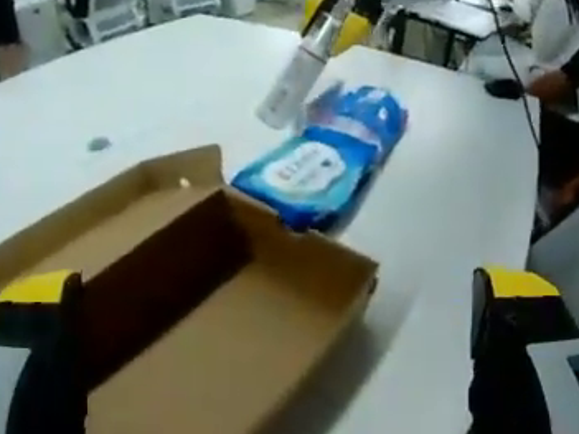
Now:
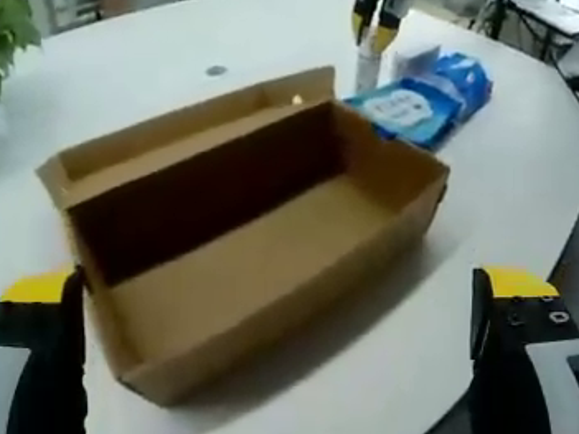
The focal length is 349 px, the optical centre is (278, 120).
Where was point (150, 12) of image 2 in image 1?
[38, 70]
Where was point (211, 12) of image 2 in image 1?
[98, 65]
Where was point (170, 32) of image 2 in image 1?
[53, 97]
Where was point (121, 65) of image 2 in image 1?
[4, 146]
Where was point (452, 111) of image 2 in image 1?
[368, 157]
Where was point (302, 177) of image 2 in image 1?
[208, 276]
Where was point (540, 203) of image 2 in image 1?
[484, 243]
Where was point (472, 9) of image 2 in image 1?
hidden
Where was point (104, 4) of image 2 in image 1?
out of view
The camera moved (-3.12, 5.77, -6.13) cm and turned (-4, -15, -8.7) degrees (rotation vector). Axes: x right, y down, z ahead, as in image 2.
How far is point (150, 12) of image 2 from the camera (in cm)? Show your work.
In image 1: (38, 70)
Lens distortion: too large to triangulate
Estimated depth ~ 100.9 cm
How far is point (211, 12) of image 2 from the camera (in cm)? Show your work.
In image 1: (98, 65)
Lens distortion: too large to triangulate
Estimated depth ~ 96.4 cm
